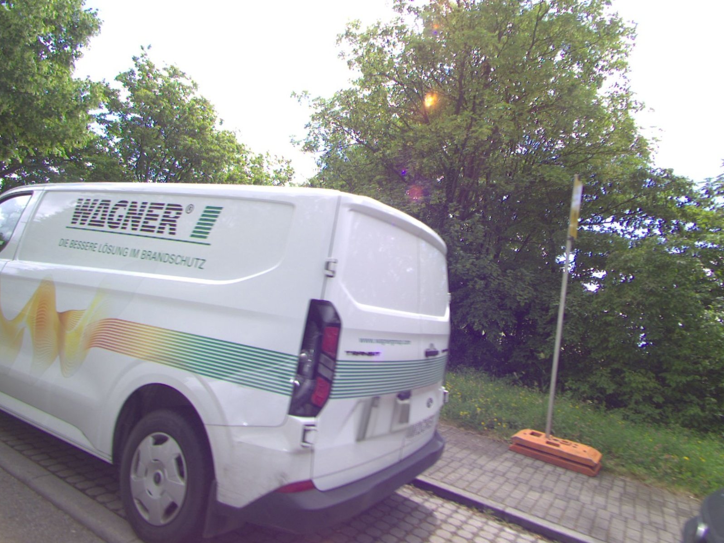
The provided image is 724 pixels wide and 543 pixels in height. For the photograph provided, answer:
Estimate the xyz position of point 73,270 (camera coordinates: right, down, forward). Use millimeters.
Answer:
(-1866, -3, 2976)

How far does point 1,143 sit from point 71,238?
735 cm

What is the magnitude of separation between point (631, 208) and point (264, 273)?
1374cm

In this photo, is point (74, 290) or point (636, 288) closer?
point (74, 290)

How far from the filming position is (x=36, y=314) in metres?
3.06

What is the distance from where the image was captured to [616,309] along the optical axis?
8297 millimetres

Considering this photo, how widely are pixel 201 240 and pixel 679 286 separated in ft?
27.7

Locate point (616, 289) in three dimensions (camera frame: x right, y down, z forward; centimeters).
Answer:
(517, 35, 888)

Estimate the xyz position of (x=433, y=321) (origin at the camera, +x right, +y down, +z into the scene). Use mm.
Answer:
(471, 318, 2889)

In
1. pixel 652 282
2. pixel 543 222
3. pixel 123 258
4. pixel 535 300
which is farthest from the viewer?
pixel 543 222

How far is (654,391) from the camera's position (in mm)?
8430

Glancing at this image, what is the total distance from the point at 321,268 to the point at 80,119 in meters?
8.38

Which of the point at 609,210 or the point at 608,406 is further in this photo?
the point at 609,210

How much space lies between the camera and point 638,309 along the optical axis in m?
7.93

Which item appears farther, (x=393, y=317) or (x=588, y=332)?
(x=588, y=332)

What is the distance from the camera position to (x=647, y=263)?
8.15m

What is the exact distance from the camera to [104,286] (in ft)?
9.06

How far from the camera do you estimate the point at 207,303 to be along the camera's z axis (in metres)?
2.33

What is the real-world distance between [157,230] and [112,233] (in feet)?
1.32

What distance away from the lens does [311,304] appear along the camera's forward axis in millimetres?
2129

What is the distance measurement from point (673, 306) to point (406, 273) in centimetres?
735

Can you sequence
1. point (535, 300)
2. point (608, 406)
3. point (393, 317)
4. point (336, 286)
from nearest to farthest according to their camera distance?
point (336, 286), point (393, 317), point (608, 406), point (535, 300)

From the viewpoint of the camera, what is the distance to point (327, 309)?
2091 millimetres
